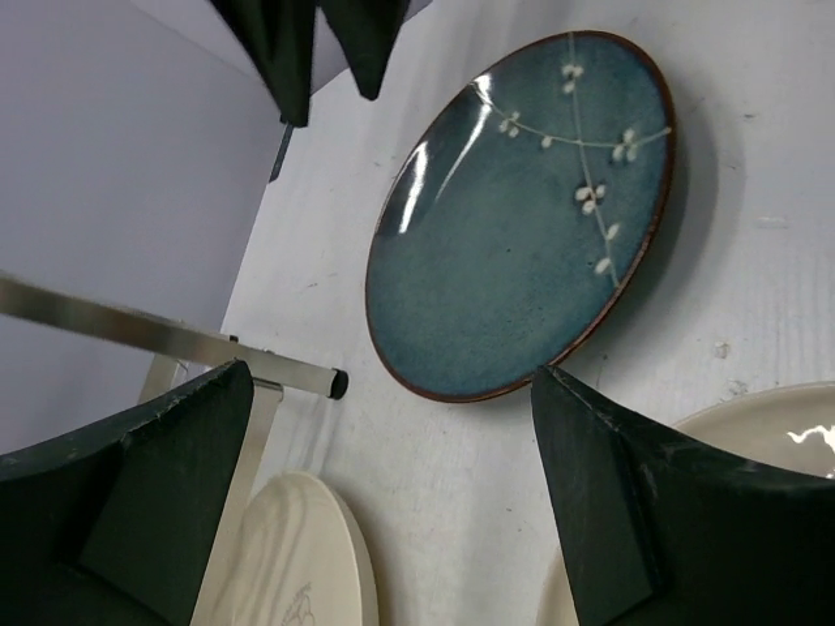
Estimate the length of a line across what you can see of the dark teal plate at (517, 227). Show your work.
True size ≈ 20.2 cm
Edge pixels: (415, 391), (625, 40)
Size in pixels = √((625 − 415)² + (391 − 40)²) = 409 px
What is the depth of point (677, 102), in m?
0.238
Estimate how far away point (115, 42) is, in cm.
63.1
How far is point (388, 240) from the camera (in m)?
0.361
